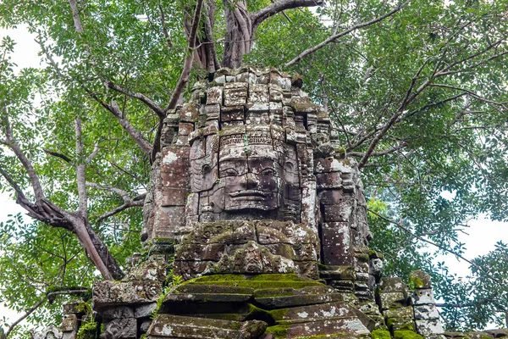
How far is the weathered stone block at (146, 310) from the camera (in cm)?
841.4
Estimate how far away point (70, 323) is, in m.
9.50
